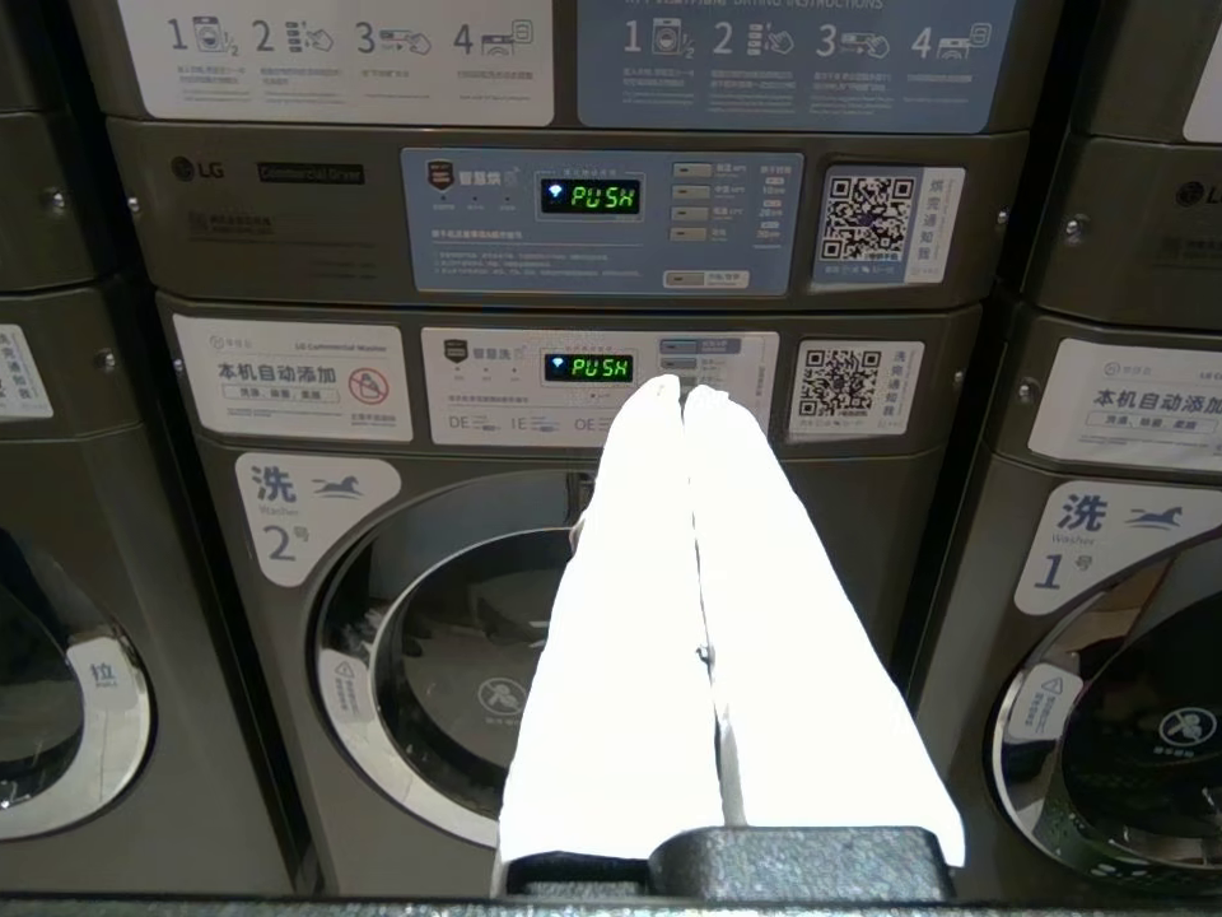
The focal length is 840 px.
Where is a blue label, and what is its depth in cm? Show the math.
Position in the image: (714, 65)
Edges: (578, 66), (1001, 66)
Apparent size = 1001 − 578 = 423 px
Physical size ≈ 28.2 cm
Distance from the camera = focal length × physical size / apparent size = 840 × 28.2 / 423 = 56.0 cm
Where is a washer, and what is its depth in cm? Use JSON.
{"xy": [1161, 689], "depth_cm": 82.8}
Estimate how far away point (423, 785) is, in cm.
92.7
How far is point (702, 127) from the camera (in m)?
0.570
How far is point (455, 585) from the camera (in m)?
0.807
